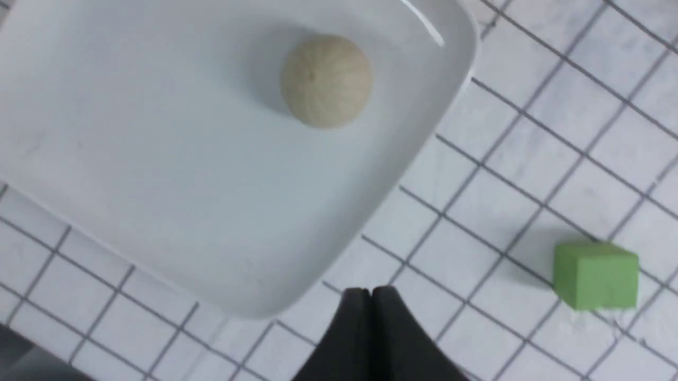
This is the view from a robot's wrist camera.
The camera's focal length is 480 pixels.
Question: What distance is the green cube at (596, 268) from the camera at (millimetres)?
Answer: Close to 272 mm.

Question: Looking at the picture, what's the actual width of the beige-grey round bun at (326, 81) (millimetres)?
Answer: It measures about 50 mm.

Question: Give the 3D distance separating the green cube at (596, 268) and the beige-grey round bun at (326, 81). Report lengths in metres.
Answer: I'd say 0.183 m.

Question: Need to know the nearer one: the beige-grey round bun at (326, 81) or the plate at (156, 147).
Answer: The beige-grey round bun is closer to the camera.

